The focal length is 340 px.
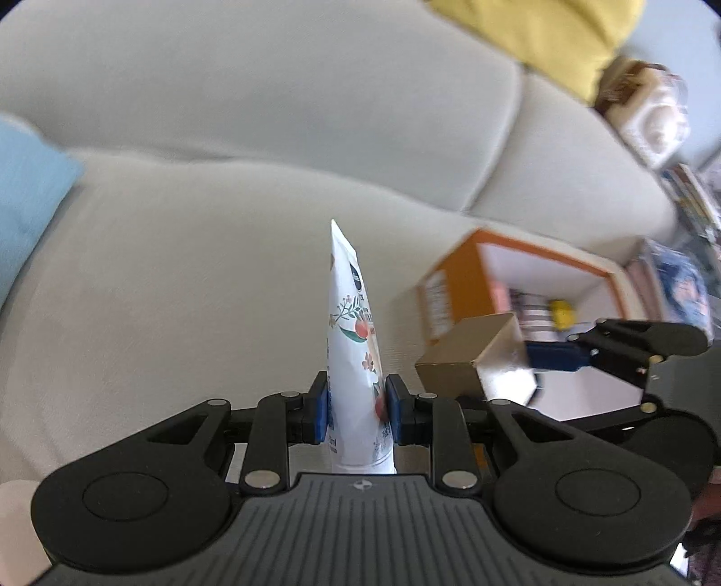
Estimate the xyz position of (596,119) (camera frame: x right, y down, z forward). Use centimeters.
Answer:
(47.0, -37.2, 49.4)

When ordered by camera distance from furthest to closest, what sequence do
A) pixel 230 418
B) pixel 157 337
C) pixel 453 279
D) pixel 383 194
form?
pixel 383 194 → pixel 453 279 → pixel 157 337 → pixel 230 418

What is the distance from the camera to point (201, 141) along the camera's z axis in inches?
14.06

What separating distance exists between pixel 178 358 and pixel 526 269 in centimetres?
36.4

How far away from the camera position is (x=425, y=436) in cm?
9.5

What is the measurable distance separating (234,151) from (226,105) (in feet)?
0.216

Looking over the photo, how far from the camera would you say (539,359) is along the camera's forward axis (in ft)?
0.771

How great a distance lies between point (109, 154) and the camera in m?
0.298

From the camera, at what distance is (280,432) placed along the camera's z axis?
7.6 centimetres

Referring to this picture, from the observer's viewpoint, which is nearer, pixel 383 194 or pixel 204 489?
pixel 204 489

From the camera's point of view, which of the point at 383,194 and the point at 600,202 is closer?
the point at 383,194

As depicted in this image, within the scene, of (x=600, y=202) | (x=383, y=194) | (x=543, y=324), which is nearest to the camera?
(x=543, y=324)

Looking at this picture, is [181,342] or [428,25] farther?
[428,25]

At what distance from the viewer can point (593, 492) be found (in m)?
0.047

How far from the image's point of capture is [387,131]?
41.3cm

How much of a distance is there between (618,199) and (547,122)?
31.7 centimetres

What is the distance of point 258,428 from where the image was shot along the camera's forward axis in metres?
0.077

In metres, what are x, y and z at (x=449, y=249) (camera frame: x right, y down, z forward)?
(0.108, -0.067, 0.437)

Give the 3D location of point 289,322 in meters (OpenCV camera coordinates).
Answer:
(-0.073, 0.021, 0.292)

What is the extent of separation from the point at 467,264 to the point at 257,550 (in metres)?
0.281

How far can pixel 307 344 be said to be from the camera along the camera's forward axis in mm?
289

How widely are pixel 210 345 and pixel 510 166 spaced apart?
0.521 metres
